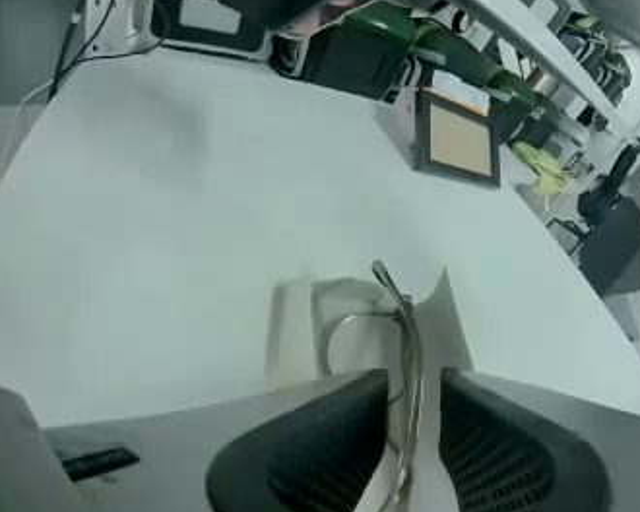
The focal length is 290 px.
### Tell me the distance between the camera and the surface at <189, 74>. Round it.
~0.31 m

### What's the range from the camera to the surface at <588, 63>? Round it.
~0.62 m

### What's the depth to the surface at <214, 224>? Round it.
~0.21 m

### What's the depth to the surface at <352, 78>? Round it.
~0.61 m

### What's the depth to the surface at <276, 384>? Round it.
~0.16 m

